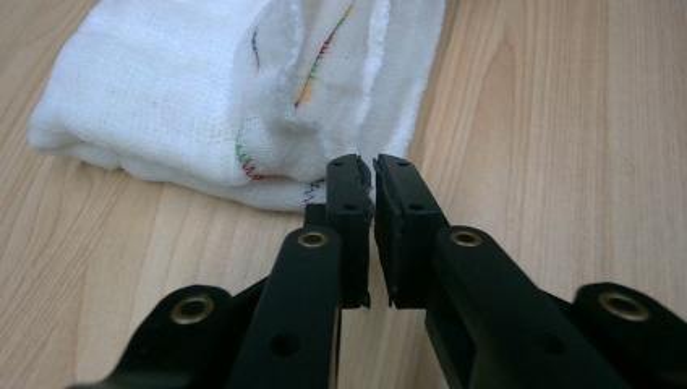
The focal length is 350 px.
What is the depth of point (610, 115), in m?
0.128
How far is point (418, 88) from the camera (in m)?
0.137
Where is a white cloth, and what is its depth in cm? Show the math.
Position in the image: (211, 94)
Edge pixels: (39, 105), (418, 105)
Apparent size = 418 - 39 = 379 px
Physical size ≈ 13.7 cm
Distance from the camera = focal length × physical size / apparent size = 350 × 13.7 / 379 = 12.7 cm
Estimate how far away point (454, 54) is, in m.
0.147
